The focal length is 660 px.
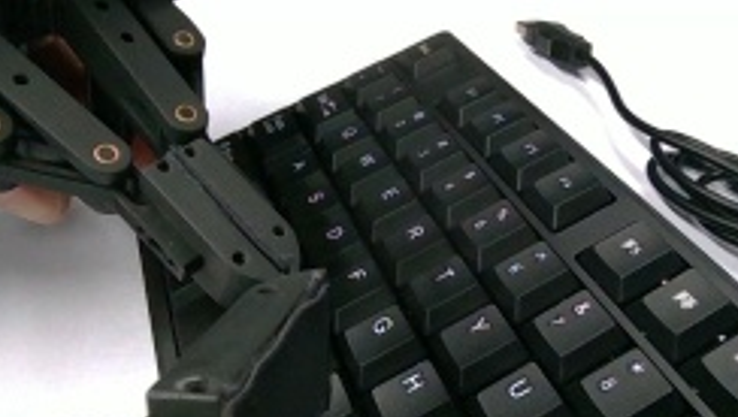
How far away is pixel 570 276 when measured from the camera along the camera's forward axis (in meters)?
0.147

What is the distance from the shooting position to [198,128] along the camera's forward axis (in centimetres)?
17.0

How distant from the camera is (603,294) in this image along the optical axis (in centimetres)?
14.2

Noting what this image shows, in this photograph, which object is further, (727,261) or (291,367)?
(727,261)

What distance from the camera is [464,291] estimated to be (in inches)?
6.04

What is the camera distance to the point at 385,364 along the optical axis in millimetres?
148

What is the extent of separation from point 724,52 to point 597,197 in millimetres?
107

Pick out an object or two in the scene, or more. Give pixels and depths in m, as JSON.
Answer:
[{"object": "loose USB plug", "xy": [555, 40], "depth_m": 0.239}, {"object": "keyboard", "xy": [470, 276], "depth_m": 0.156}]

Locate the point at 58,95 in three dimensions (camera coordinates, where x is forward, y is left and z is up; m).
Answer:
(0.161, 0.068, 0.025)

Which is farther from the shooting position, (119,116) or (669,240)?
(119,116)

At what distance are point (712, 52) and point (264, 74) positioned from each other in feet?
0.614

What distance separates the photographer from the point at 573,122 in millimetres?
222

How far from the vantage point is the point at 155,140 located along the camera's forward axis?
18.0cm

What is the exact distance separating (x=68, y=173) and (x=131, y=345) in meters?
0.066

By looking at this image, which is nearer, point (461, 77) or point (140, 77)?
point (140, 77)

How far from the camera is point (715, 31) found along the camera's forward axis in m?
0.234

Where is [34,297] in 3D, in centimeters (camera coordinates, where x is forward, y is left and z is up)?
(23.7, 10.9, -3.1)

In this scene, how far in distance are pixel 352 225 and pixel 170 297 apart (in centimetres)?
5.5
